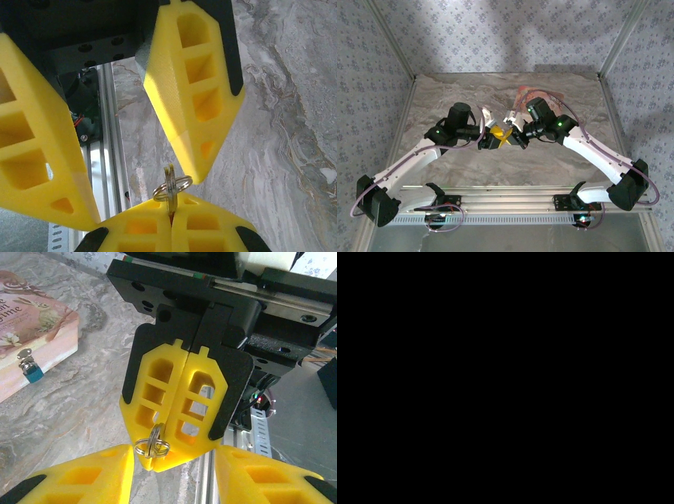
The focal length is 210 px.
<question>I need the distance between the fingertips and the pink box located at (37, 325). Use a full sentence.</question>
<answer>From the end effector fingertips to the pink box located at (37, 325) it is 34.1 cm.</answer>
<question>I need the distance between the fingertips and the small blue padlock located at (34, 373). Use a full sentence.</question>
<answer>From the end effector fingertips to the small blue padlock located at (34, 373) it is 32.9 cm.</answer>
